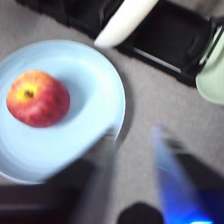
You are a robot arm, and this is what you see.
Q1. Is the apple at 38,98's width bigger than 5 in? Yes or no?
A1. No.

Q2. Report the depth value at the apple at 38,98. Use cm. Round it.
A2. I'd say 32 cm.

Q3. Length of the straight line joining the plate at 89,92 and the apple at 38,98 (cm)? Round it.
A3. Just about 9 cm.

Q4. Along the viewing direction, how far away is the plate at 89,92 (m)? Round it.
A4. It's roughly 0.39 m from the lens.

